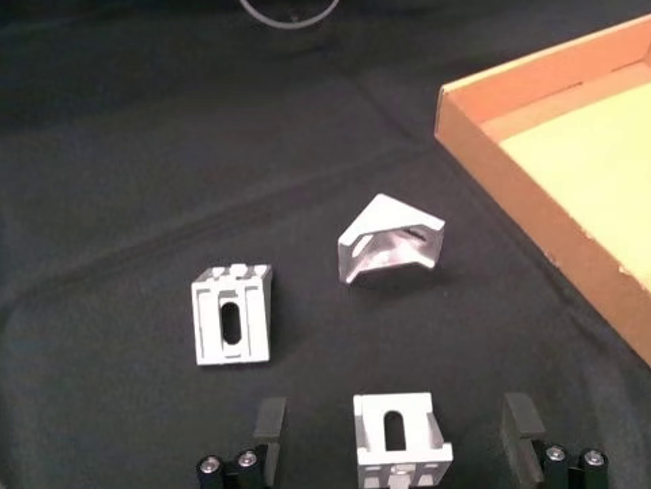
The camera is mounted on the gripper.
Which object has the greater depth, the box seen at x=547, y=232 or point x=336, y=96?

point x=336, y=96

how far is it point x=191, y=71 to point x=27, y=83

roughly 0.118m

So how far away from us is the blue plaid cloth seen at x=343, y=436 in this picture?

No blue plaid cloth in view, so I can't say.

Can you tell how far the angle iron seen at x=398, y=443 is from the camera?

roughly 0.221m

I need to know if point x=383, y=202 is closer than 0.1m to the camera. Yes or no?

no

